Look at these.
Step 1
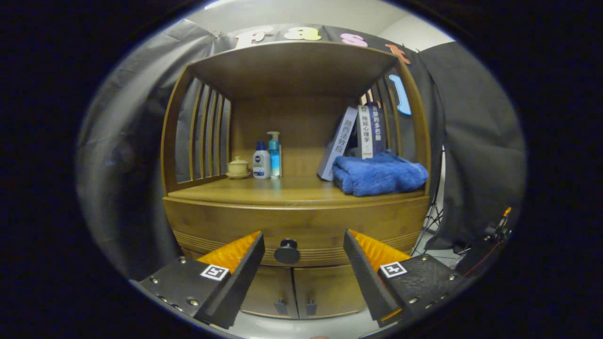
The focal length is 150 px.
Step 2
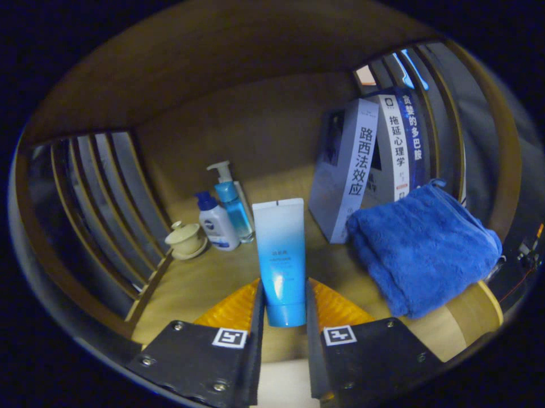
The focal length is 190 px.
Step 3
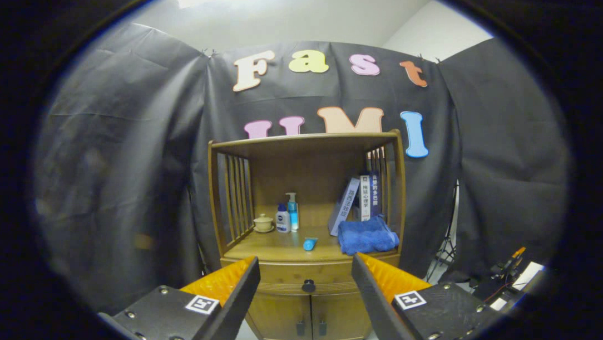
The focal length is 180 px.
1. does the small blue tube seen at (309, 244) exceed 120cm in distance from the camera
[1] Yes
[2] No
2
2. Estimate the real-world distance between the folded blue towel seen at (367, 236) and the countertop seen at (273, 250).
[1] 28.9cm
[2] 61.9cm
1
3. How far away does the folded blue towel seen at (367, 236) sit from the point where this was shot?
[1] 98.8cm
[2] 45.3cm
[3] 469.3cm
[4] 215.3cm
2
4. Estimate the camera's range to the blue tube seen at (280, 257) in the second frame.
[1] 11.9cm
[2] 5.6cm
1
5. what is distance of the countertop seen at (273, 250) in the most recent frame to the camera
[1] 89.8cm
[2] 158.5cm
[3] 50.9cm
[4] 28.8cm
3
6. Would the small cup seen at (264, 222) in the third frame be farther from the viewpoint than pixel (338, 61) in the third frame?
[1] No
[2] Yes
1
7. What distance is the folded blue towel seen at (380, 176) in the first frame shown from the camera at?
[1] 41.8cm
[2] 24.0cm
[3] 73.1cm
2
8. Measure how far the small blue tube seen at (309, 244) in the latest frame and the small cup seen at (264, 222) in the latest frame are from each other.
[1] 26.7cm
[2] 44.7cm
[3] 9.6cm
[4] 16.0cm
1
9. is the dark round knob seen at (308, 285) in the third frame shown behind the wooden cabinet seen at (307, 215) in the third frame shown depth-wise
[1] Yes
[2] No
2
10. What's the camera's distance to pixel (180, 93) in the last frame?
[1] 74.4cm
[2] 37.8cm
1
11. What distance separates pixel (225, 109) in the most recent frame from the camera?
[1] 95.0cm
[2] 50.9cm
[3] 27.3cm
1
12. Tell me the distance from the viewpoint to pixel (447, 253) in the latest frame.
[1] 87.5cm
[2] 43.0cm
1
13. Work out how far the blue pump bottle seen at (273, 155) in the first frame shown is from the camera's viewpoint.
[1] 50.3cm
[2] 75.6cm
1
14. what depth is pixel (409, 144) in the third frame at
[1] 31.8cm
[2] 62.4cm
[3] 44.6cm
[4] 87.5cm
4
